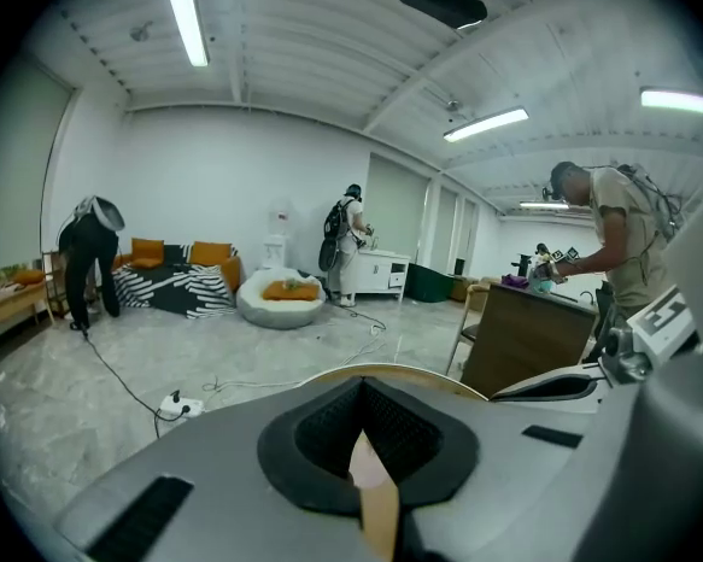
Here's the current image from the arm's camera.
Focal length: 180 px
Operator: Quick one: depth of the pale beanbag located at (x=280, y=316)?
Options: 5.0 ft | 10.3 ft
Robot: 5.0 ft
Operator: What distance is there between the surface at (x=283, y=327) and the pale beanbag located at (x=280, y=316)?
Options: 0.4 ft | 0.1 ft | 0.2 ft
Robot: 0.4 ft
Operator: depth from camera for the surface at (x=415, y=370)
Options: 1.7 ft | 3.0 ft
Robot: 1.7 ft
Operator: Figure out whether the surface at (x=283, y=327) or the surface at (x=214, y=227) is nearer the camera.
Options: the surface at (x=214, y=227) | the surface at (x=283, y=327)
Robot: the surface at (x=283, y=327)
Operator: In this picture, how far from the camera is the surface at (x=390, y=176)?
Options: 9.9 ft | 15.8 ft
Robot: 9.9 ft
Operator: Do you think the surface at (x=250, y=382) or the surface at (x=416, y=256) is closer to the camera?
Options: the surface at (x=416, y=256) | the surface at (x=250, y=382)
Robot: the surface at (x=250, y=382)
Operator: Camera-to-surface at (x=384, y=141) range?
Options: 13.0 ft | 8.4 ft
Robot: 8.4 ft
